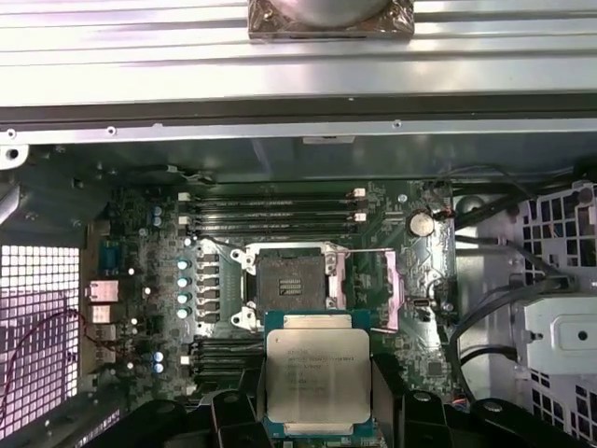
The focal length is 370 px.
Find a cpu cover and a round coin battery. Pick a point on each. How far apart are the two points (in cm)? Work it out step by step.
Cpu cover: at (392, 291), depth ≈ 31.7 cm
Round coin battery: at (422, 223), depth ≈ 31.5 cm
Gap in the image plane ≈ 6.3 cm
Depth gap = 31.7 - 31.5 = 0.2 cm
Straight-line distance = √(gap in the image plane² + depth gap²) = √(6.3² + 0.2²) = 6.3 cm
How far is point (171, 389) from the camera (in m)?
0.315
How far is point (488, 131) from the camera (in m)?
0.176
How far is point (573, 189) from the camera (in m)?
0.263
